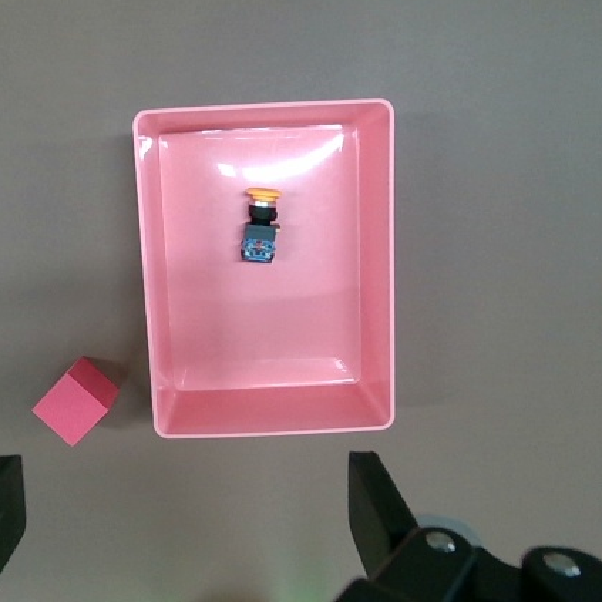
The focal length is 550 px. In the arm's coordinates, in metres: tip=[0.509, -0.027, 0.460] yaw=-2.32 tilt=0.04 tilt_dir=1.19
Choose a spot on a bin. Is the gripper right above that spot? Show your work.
Bin: at (262, 417)
Going straight down, the gripper lands at: (224, 262)
Offset right in the image ≈ 0.038 m
Offset up in the image ≈ -0.154 m
Image right, in the arm's axes = (cos(yaw), sin(yaw)) = (cos(-2.32), sin(-2.32)) = (-0.681, -0.732)
Image up, in the arm's axes = (-sin(yaw), cos(yaw)) = (0.732, -0.681)
Move = offset right · image right + offset up · image up = 0.038 · (-0.681, -0.732) + (-0.154) · (0.732, -0.681) = (-0.139, 0.077) m
Target = tip + move = (0.509, -0.027) + (-0.139, 0.077) = (0.370, 0.050) m
Distance to move = √((-0.139)² + 0.077²) = 0.159 m
Lined up (within 0.02 m)? 0.159 ≥ 0.02, so no
